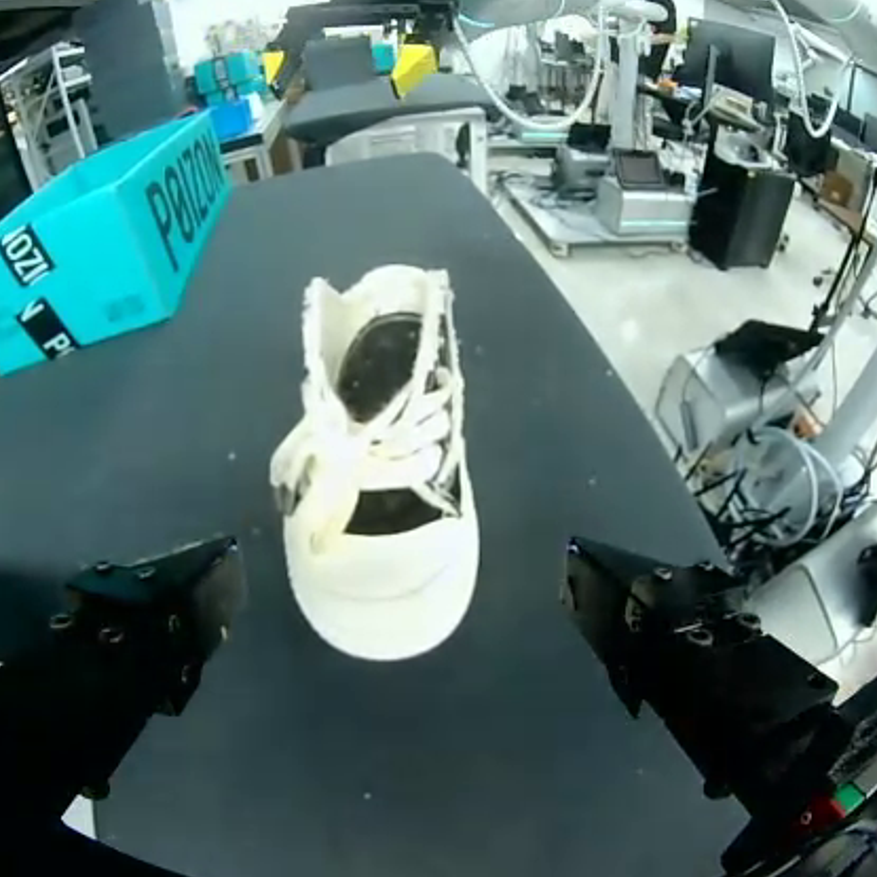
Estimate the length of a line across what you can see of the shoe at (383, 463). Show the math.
Actual size ≈ 9.6 cm
Edges: (268, 475), (466, 455)
Apparent size = √((466 − 268)² + (475 − 455)²) = 199 px
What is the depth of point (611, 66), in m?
1.59
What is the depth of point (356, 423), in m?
0.20
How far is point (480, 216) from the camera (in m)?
0.50
